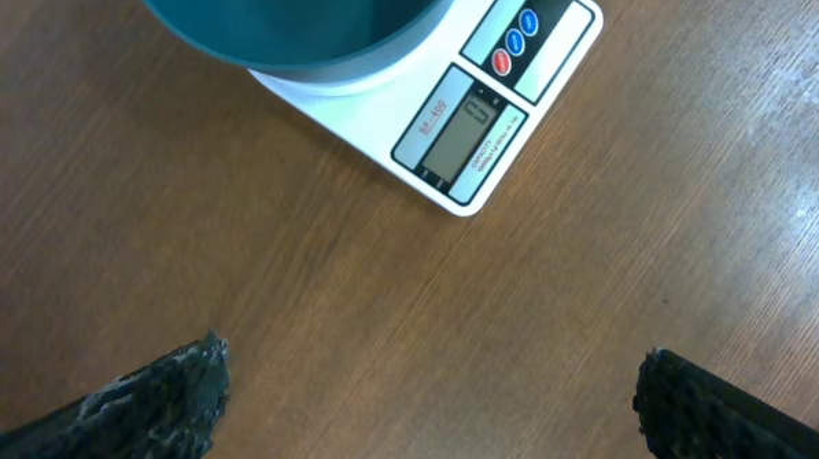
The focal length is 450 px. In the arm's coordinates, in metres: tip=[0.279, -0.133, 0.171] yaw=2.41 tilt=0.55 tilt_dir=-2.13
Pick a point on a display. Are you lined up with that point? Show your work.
Display: at (473, 117)
Going straight down, the gripper lands at: (468, 292)
Gap right in the image ≈ 0.004 m
Gap up in the image ≈ 0.105 m
Image right, in the arm's axes = (cos(yaw), sin(yaw)) = (cos(2.41), sin(2.41)) = (-0.744, 0.668)
Image up, in the arm's axes = (-sin(yaw), cos(yaw)) = (-0.668, -0.744)
Move = gap right * image right + gap up * image up = 0.004 * (-0.744, 0.668) + 0.105 * (-0.668, -0.744) = (-0.073, -0.075) m
Goal = tip + move = (0.279, -0.133) + (-0.073, -0.075) = (0.206, -0.208) m
Distance to move = sqrt((-0.073)^2 + (-0.075)^2) = 0.105 m
Lined up (within 0.02 m)? 0.105 >= 0.02, so no
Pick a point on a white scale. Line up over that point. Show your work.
White scale: at (441, 117)
Going straight down, the gripper lands at: (468, 292)
Gap right in the image ≈ -0.016 m
Gap up in the image ≈ 0.104 m
Image right, in the arm's axes = (cos(yaw), sin(yaw)) = (cos(2.41), sin(2.41)) = (-0.744, 0.668)
Image up, in the arm's axes = (-sin(yaw), cos(yaw)) = (-0.668, -0.744)
Move = gap right * image right + gap up * image up = -0.016 * (-0.744, 0.668) + 0.104 * (-0.668, -0.744) = (-0.058, -0.088) m
Goal = tip + move = (0.279, -0.133) + (-0.058, -0.088) = (0.221, -0.221) m
Distance to move = sqrt((-0.058)^2 + (-0.088)^2) = 0.105 m
Lined up before the move (within 0.02 m)? 0.105 >= 0.02, so no
